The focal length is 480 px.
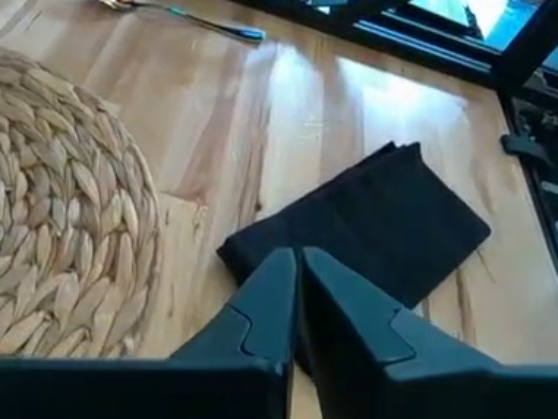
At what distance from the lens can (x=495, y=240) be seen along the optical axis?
17.33 inches

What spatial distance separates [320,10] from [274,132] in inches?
8.09

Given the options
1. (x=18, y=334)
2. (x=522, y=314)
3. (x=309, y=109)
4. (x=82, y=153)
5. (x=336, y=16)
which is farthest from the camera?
(x=336, y=16)

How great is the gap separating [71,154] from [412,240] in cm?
27.3

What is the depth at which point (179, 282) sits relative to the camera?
31.0 cm

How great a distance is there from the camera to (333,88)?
50.2 cm

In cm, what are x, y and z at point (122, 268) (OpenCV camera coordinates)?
(-9.9, 3.7, 29.3)

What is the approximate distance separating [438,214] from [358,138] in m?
0.104

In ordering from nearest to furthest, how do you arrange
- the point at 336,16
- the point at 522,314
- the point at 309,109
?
1. the point at 522,314
2. the point at 309,109
3. the point at 336,16

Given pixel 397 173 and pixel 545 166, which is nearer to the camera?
pixel 397 173

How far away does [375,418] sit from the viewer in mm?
68

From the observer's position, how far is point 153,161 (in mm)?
364

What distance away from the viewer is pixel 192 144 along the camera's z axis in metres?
0.389

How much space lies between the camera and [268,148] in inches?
16.37

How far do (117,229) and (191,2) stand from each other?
318 millimetres

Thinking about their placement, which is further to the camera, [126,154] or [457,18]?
[457,18]

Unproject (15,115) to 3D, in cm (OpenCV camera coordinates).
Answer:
(-19.5, -7.0, 33.3)

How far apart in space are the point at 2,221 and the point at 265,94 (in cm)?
26.6

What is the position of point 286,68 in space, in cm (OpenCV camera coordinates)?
(0.7, -14.9, 49.6)

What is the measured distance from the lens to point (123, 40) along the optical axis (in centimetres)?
43.7

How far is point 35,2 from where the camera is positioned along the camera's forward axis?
428mm

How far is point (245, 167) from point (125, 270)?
0.464 feet
